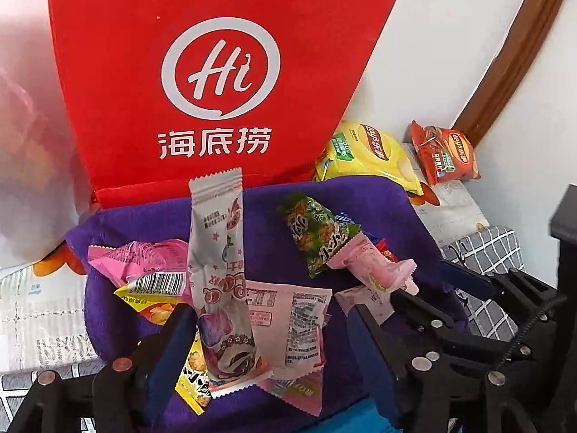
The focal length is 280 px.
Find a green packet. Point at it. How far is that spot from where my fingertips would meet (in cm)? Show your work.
Where the fingertips would meet: at (270, 309), depth ≈ 13.1 cm
Green packet: at (320, 235), depth ≈ 24.6 cm
Forward = object depth - fingertip depth = 24.6 - 13.1 = 11.5 cm
Right of the fingertips ≈ 4.4 cm
Down from the fingertips ≈ -3.6 cm
Total distance = sqrt(forward^2 + right^2 + down^2) = sqrt(11.5^2 + 4.4^2 + (-3.6)^2) = 12.8 cm
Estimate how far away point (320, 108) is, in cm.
21.6
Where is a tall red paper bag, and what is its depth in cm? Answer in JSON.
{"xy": [209, 47], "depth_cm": 14.6}
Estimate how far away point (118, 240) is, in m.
0.219
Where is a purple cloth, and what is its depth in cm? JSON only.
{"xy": [247, 418], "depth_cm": 17.7}
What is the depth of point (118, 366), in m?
0.070
